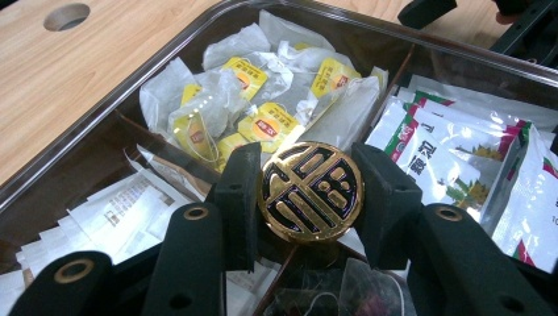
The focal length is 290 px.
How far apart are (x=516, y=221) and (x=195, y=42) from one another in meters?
0.189

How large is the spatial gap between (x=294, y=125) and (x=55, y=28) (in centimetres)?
31.1

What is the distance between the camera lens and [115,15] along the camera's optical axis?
305mm

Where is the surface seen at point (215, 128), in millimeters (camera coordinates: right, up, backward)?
(-34, 16, -151)

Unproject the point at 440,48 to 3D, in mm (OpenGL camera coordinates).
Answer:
(90, 61, -158)

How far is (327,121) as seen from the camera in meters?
0.149

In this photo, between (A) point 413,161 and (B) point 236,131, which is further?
(B) point 236,131

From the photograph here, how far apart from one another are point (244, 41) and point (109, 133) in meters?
0.105

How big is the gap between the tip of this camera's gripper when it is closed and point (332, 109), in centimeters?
5.5

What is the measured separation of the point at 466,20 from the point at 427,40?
13.9cm

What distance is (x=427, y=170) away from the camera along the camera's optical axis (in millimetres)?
128

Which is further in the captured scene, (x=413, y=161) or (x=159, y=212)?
(x=159, y=212)

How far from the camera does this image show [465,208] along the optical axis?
0.407 feet

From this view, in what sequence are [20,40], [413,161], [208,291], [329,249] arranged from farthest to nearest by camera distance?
[20,40] → [413,161] → [329,249] → [208,291]

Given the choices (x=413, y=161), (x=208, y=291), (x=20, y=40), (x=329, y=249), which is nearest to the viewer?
(x=208, y=291)

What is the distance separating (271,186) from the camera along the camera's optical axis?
76 millimetres

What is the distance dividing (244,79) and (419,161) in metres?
0.116

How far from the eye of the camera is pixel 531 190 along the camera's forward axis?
0.115 meters

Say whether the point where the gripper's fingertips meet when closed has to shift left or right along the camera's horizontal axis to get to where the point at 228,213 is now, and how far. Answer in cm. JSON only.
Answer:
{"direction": "left", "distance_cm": 2.3}

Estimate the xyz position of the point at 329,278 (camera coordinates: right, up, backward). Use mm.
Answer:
(22, -52, -123)

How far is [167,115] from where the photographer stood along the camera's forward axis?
15.9cm

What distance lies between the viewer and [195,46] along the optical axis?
7.12 inches

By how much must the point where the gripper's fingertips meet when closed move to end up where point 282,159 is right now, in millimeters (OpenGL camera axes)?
(-9, 7, 33)

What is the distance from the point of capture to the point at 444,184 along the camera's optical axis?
0.128 meters

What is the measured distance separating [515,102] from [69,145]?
0.238 metres

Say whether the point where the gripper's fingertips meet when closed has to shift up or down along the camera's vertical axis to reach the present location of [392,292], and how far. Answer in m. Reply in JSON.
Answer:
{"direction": "down", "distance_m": 0.042}
